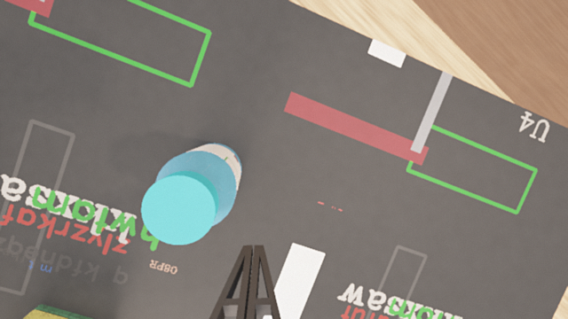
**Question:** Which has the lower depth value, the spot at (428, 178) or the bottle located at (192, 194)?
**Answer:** The bottle located at (192, 194)

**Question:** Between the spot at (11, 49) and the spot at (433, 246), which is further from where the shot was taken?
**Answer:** The spot at (433, 246)

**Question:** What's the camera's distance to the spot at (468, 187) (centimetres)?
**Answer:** ~25.9cm

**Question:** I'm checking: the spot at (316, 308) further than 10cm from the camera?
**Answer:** Yes

